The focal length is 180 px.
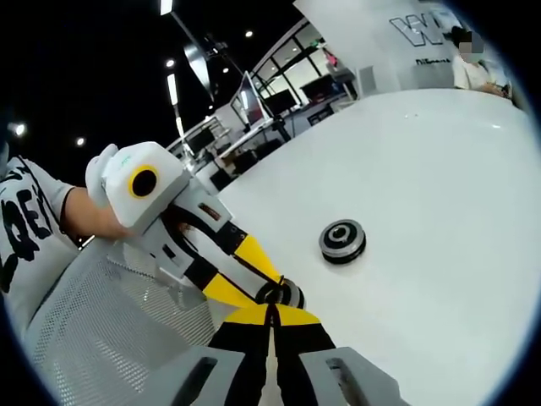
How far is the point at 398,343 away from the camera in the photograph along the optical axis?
68mm

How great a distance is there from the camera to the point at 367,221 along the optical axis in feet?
0.54

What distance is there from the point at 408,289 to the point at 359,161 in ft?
0.76

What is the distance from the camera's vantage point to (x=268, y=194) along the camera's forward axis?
1.144ft

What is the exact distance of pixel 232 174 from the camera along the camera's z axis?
9.891ft

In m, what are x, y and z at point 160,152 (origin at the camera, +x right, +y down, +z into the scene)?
(-0.089, -0.050, 0.116)

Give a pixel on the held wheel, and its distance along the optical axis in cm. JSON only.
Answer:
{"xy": [285, 294], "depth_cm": 13.0}

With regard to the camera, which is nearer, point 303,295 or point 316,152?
point 303,295

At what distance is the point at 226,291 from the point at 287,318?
60 mm

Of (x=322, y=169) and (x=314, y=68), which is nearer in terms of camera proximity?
(x=322, y=169)

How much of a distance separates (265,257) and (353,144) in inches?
12.58

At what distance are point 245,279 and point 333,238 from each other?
0.11 metres

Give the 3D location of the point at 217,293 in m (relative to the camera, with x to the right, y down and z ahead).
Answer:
(-0.042, 0.059, 0.123)

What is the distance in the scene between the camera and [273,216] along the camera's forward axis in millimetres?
273

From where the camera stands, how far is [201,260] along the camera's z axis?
0.13 meters

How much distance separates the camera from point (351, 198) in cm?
20.5

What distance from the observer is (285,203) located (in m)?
0.28

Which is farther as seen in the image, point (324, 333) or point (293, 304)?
point (293, 304)
